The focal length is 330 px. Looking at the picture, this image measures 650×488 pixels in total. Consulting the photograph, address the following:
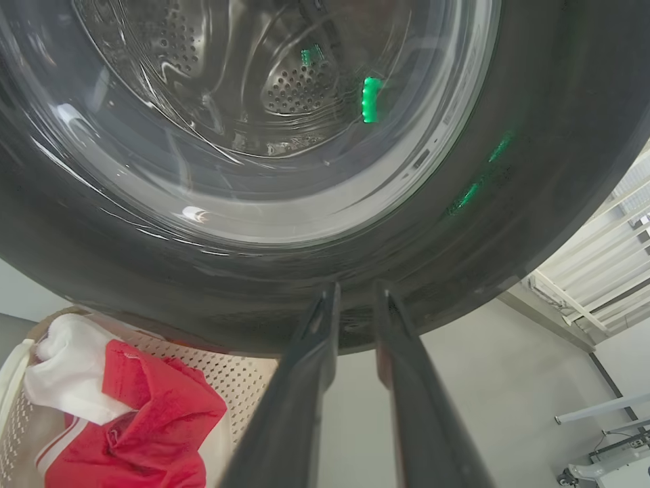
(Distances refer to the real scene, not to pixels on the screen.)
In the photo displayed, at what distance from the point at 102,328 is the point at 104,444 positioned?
0.402ft

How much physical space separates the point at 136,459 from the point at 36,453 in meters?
0.09

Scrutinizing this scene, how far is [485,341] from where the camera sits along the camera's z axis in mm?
1333

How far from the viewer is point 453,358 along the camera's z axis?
3.563 feet

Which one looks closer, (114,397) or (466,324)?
(114,397)

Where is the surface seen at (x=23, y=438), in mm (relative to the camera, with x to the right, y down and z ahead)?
(-292, 188, 322)

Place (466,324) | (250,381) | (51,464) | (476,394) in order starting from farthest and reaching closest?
(466,324)
(476,394)
(250,381)
(51,464)

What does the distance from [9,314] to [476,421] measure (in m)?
1.08

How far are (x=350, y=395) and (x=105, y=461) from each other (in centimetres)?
49.6

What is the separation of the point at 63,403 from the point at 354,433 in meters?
0.52

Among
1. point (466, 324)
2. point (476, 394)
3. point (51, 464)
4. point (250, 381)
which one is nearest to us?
point (51, 464)

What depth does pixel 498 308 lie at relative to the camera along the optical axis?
1.66 metres

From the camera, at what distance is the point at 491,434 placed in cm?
92.9

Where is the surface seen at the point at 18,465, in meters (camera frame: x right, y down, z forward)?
(-0.289, 0.209, 0.310)

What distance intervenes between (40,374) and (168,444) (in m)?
0.15

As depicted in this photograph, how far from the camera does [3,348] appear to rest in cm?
42.0

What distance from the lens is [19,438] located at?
31.7cm

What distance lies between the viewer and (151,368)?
1.213 feet

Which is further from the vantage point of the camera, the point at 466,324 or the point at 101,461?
the point at 466,324

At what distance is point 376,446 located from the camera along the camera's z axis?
0.67 metres

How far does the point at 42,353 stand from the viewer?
33.5 cm

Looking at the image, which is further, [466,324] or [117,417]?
[466,324]

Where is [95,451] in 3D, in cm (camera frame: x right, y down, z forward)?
(-23.8, 21.5, 34.5)
